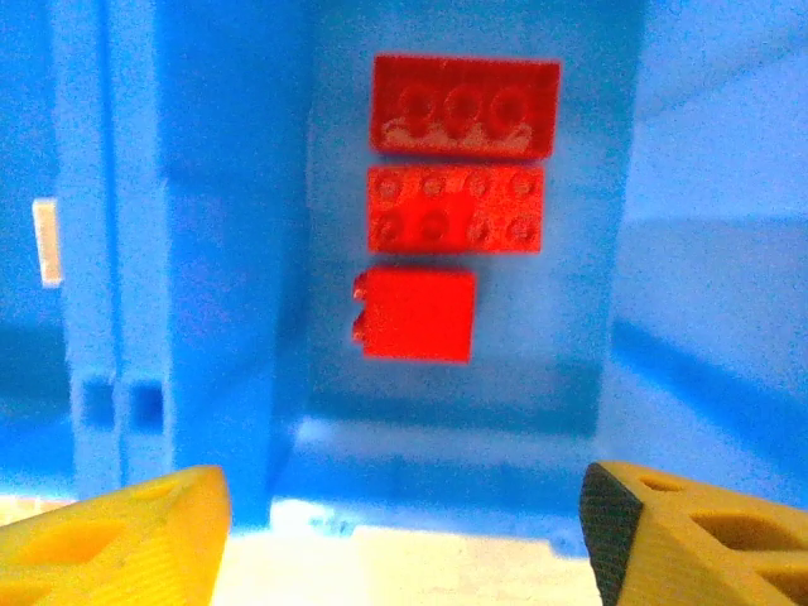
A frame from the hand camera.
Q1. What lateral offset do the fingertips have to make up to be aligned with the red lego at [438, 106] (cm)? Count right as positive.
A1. 1.2

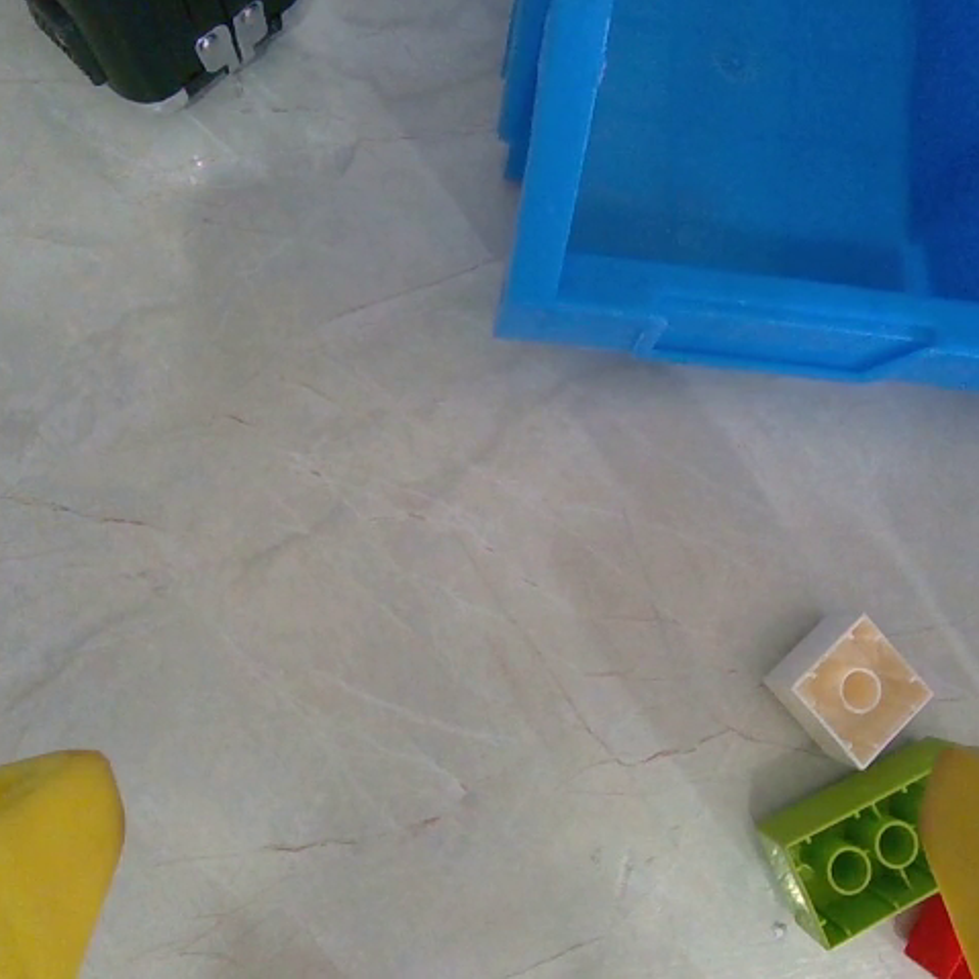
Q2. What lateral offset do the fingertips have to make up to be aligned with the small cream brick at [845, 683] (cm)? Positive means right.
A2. 9.5

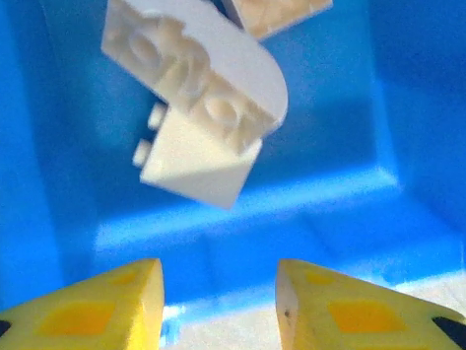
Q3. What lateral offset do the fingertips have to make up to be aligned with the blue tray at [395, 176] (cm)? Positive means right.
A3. 7.8

